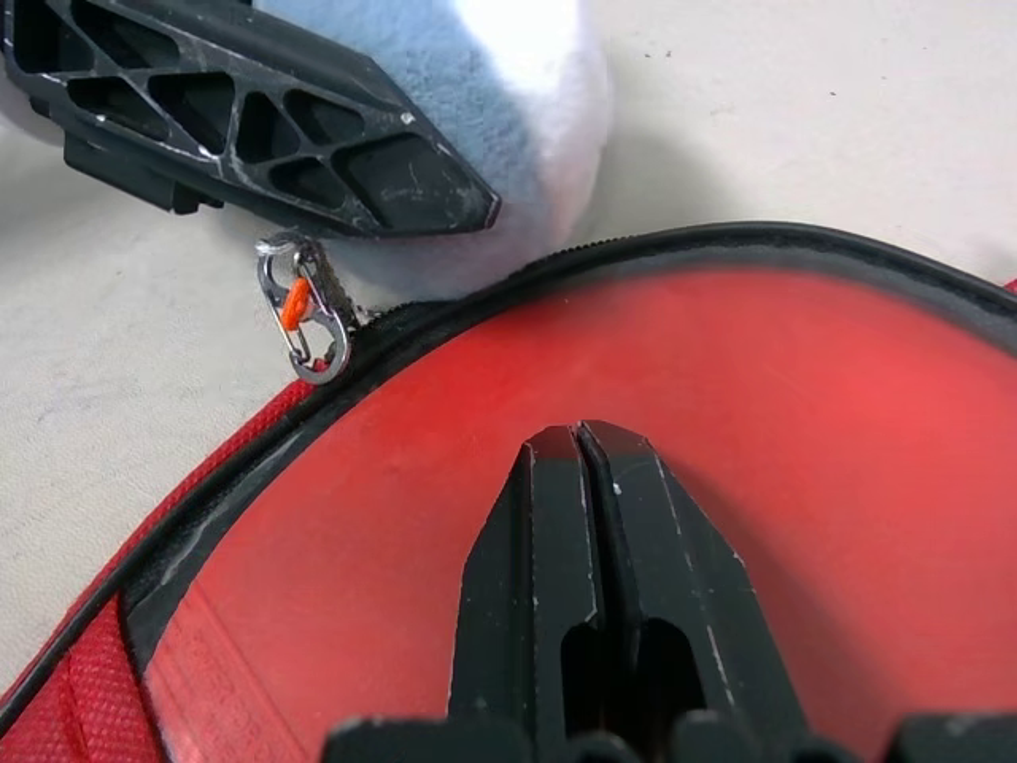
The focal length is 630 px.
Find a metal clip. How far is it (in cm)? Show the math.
Position in the image: (309, 263)
Edges: (280, 234), (337, 376)
Size in pixels = sqrt((337 - 280)**2 + (376 - 234)**2) = 153 px
Actual size ~ 2.9 cm
Depth = focal length * actual size / size in pixels = 630 * 2.9 / 153 = 11.9 cm
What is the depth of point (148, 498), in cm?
13.1
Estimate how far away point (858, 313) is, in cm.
11.5
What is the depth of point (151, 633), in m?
0.099
